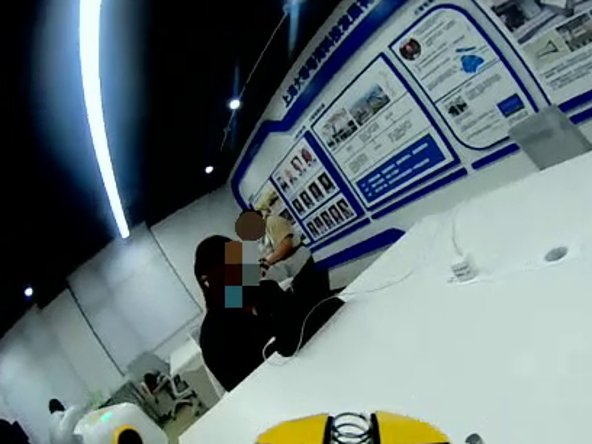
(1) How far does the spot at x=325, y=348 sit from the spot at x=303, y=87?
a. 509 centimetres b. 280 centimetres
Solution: b. 280 centimetres
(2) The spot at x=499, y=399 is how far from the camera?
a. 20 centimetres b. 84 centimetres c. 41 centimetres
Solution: a. 20 centimetres
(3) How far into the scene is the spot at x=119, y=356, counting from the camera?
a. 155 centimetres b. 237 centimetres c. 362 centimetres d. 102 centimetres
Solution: c. 362 centimetres
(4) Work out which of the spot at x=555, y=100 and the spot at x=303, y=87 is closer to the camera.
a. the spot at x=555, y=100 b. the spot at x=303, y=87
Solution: a. the spot at x=555, y=100
